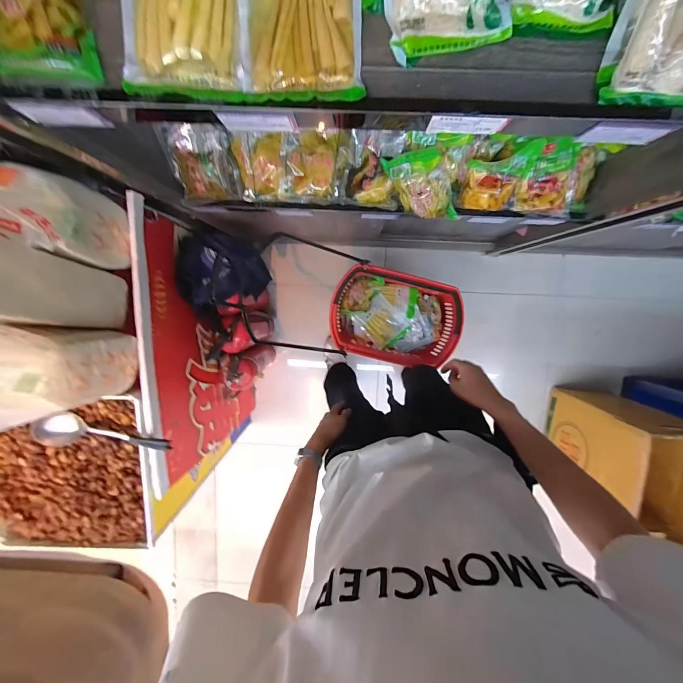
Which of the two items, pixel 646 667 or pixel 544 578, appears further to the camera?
pixel 544 578

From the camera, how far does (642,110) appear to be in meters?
0.380

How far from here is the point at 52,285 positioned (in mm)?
540

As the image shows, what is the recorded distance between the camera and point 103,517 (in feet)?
2.620

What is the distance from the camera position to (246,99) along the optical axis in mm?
378

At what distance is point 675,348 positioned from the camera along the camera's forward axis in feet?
5.128

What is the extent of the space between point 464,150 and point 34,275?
0.878 metres

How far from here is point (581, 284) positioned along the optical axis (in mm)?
1540

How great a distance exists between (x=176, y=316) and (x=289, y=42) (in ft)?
2.385

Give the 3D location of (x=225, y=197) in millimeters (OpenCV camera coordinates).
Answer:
(-315, -389, 856)

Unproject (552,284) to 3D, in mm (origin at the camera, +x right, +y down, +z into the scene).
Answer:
(1050, -282, 1572)

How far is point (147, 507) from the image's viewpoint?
2.577 feet

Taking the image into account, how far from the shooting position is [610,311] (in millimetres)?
1585

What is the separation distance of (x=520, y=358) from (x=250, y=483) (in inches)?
67.49

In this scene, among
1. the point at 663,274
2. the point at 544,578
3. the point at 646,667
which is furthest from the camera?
the point at 663,274

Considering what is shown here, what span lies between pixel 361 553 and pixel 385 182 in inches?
30.99

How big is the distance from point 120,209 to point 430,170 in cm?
68.8

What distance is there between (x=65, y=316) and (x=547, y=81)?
814 mm

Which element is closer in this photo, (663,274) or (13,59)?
(13,59)

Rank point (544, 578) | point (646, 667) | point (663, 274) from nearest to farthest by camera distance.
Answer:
point (646, 667), point (544, 578), point (663, 274)

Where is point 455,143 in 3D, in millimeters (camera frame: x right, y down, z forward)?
(262, -455, 725)

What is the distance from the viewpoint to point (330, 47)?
1.228ft

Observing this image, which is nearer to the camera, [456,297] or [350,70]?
[350,70]
